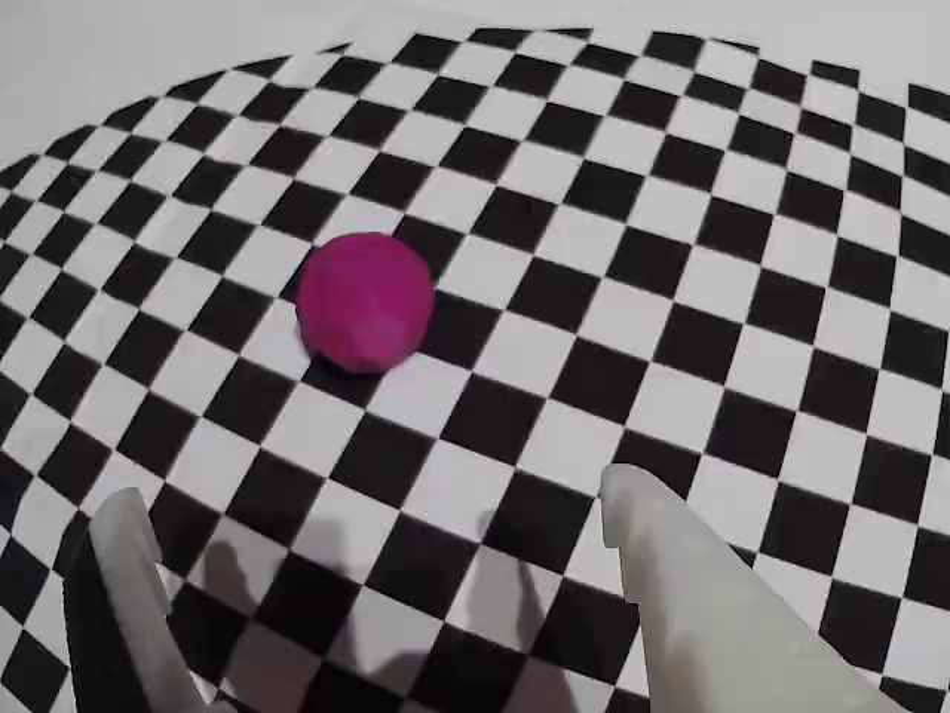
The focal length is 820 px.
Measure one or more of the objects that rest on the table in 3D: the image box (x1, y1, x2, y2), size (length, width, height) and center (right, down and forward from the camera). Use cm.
magenta ball: [297, 233, 435, 373], [3.1, 2.9, 2.9], [-2.6, -0.9, 19.7] cm

